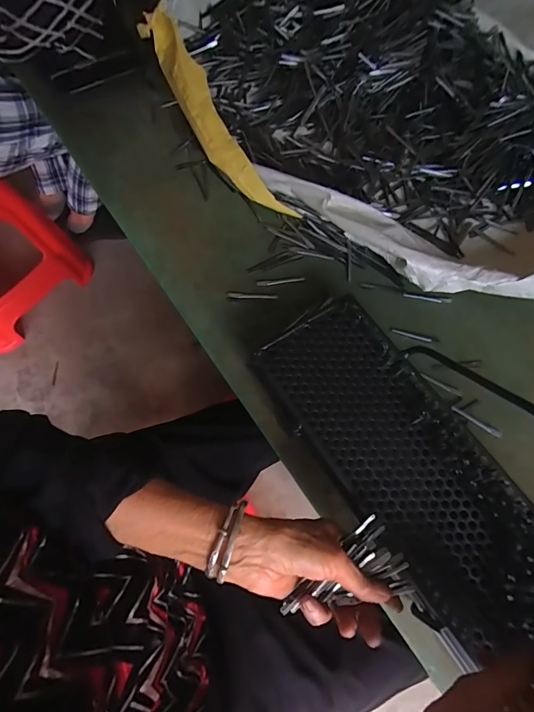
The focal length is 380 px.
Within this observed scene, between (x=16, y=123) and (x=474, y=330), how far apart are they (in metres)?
0.92

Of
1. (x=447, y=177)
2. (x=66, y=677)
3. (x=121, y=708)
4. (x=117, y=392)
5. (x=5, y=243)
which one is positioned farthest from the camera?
(x=5, y=243)

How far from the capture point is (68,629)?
26.1 cm

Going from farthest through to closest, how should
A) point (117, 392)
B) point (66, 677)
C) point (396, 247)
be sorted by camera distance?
1. point (117, 392)
2. point (396, 247)
3. point (66, 677)

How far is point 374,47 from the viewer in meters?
0.61

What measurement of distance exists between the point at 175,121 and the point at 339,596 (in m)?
0.71

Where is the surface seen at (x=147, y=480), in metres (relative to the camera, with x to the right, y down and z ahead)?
(-0.099, 0.103, 0.312)

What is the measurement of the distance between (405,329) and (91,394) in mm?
912

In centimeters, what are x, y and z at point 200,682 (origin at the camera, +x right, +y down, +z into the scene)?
(-6.3, 30.8, 35.5)

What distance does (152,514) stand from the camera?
297 mm

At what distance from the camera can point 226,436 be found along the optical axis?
524mm

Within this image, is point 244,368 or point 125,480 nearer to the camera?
point 125,480

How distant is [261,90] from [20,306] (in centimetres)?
85.9

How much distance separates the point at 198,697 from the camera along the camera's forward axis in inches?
13.84

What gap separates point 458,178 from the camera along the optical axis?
0.58 m

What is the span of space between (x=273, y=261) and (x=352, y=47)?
39.8cm

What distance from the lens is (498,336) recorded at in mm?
507

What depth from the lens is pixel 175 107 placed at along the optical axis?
2.081 ft

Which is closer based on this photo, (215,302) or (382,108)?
(215,302)

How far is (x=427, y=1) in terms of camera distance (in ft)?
1.96

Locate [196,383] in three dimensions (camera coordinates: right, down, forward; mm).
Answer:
(-199, 76, 1055)

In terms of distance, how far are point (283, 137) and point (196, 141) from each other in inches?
5.62

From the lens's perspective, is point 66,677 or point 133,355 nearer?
point 66,677
